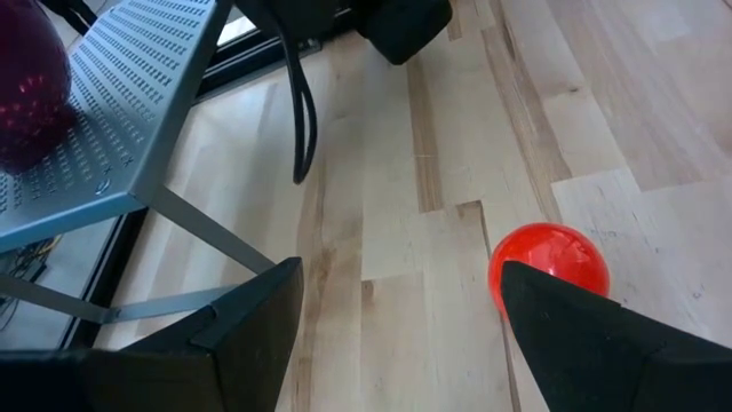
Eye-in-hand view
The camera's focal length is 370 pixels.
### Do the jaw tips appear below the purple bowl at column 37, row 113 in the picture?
Yes.

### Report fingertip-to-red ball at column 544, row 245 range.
The gap is 3.9 in.

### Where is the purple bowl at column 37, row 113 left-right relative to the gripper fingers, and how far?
8.4 in left, roughly.

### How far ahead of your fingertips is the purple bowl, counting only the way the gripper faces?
Approx. 5.2 in.

